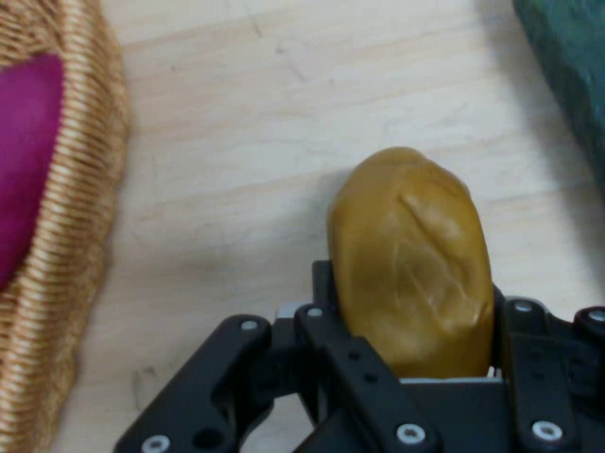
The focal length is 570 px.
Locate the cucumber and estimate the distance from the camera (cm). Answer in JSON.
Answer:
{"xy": [569, 65], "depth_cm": 19.9}

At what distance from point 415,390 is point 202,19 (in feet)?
0.66

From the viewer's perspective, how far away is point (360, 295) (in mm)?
152

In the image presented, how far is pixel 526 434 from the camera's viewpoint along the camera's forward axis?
9.2 cm

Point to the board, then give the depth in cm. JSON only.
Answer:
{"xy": [246, 142], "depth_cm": 24.9}

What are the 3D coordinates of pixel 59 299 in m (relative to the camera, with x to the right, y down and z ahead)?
(-0.080, 0.024, 0.190)

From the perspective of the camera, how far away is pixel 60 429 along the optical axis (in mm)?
248

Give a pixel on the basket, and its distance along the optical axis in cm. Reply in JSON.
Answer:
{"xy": [91, 188], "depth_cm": 20.2}

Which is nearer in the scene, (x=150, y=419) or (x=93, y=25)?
(x=150, y=419)

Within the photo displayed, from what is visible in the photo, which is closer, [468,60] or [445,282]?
[445,282]

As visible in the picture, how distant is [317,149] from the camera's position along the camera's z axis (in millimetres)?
244

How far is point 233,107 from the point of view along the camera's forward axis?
25.2 centimetres

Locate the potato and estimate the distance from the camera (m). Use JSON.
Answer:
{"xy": [412, 274], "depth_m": 0.151}

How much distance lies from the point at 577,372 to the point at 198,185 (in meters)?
0.17

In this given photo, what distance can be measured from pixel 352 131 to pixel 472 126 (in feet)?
0.16

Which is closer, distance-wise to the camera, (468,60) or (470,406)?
(470,406)

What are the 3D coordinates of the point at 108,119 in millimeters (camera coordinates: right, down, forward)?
(-72, -40, 213)

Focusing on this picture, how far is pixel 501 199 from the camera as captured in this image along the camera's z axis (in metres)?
0.23

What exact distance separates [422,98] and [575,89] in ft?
0.20

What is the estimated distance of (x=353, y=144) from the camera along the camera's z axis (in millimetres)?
241

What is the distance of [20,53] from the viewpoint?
0.25 meters
